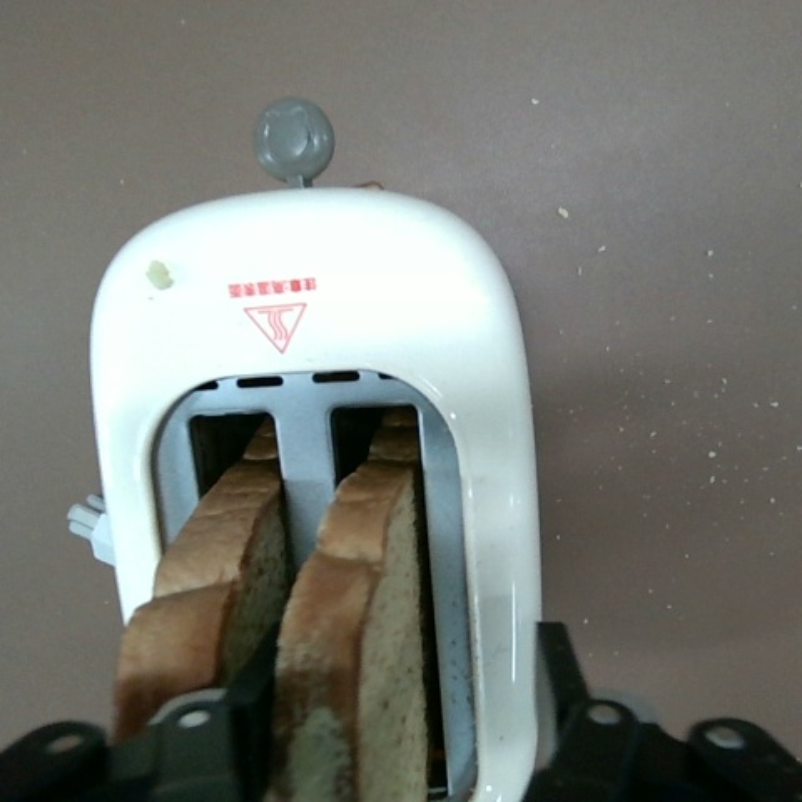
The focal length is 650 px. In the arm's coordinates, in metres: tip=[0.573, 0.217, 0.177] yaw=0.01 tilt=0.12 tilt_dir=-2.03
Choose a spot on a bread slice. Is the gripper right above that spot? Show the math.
Bread slice: at (351, 730)
Going straight down, the gripper lands at: (424, 630)
Error right in the image ~ -0.010 m
Error up in the image ~ 0.003 m
Image right, in the arm's axes = (cos(yaw), sin(yaw)) = (cos(0.01), sin(0.01)) = (1.000, 0.010)
Image up, in the arm's axes = (-sin(yaw), cos(yaw)) = (-0.010, 1.000)
Move = error right * image right + error up * image up = -0.010 * (1.000, 0.010) + 0.003 * (-0.010, 1.000) = (-0.010, 0.003) m
Target = tip + move = (0.573, 0.217) + (-0.010, 0.003) = (0.563, 0.220) m
Length of the move = sqrt((-0.010)**2 + 0.003**2) = 0.010 m
Lined up (within 0.02 m)? 0.010 < 0.02, so yes
